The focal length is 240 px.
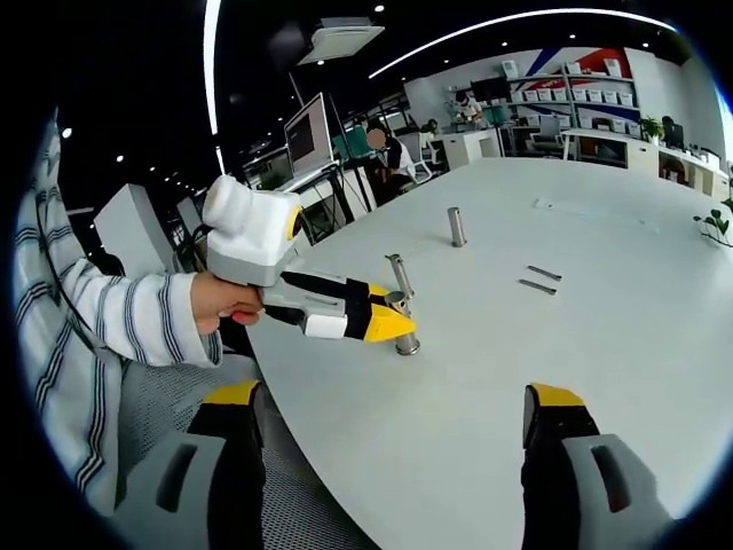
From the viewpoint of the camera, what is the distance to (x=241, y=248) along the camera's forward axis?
5.74 inches

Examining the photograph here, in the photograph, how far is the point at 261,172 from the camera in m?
4.18

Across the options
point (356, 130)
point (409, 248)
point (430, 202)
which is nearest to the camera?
point (409, 248)

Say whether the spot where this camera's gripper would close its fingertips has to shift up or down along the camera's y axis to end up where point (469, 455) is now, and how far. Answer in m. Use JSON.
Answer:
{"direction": "down", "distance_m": 0.071}

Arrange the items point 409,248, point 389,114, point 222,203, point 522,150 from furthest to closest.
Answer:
point 389,114 > point 522,150 > point 409,248 > point 222,203

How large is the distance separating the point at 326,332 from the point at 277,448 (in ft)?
0.51

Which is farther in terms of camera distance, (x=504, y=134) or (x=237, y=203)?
(x=504, y=134)

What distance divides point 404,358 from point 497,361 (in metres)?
0.10

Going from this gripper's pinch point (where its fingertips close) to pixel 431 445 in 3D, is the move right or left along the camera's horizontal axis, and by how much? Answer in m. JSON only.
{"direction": "right", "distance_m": 0.035}

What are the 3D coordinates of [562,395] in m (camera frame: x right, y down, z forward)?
(0.076, 0.049, 0.072)

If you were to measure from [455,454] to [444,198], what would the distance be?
1.994ft

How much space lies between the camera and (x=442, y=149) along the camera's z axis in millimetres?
3290

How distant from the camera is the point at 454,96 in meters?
4.29

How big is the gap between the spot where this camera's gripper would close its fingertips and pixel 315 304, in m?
0.09

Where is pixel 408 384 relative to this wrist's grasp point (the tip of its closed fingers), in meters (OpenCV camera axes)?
(0.021, 0.038, 0.090)

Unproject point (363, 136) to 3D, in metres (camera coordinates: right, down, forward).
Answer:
(-0.152, -1.148, 1.699)

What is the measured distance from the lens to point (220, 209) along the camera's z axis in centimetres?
12.7

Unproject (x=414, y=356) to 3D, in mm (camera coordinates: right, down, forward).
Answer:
(33, 80, 242)

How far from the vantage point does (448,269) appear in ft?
1.15

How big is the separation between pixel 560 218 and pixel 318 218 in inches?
101.67

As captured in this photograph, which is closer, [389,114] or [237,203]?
[237,203]

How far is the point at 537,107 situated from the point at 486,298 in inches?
217.73

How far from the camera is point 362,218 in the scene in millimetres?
698

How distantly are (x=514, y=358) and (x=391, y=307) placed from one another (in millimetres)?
128

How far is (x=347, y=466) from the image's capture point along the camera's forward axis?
158 millimetres

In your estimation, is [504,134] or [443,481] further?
[504,134]

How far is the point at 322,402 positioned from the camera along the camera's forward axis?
225 millimetres
